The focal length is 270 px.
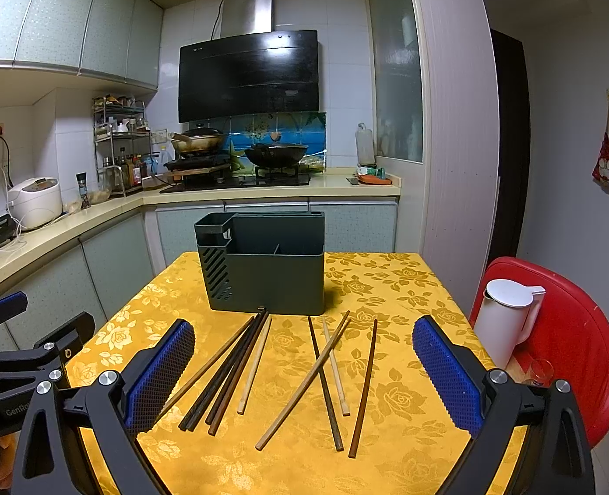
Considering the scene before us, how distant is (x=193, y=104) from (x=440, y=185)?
1395 millimetres

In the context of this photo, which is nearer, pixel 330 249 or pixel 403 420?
pixel 403 420

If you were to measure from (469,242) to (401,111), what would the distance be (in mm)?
622

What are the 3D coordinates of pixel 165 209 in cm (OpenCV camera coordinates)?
(-65.3, -18.0, 114.4)

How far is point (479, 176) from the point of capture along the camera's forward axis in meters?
0.791

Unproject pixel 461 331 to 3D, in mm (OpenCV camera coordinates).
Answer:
(262, 140, 380)

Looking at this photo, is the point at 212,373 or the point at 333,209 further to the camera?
the point at 333,209

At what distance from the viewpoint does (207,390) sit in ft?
0.952

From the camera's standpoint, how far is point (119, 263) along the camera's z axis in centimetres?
96.4

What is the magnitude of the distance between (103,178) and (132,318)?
123.5cm

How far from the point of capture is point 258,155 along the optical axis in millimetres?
1209

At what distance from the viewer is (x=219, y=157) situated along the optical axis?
131.5 centimetres

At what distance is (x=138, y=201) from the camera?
1088mm

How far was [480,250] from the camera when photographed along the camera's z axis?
891mm

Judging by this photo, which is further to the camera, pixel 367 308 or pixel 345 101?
pixel 345 101

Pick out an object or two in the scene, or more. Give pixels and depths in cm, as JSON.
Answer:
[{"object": "yellow-clothed bench", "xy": [394, 463], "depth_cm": 19.5}, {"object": "green caddy", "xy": [267, 266], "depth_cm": 42.6}]

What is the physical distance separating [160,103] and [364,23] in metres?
1.450

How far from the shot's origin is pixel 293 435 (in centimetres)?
23.9
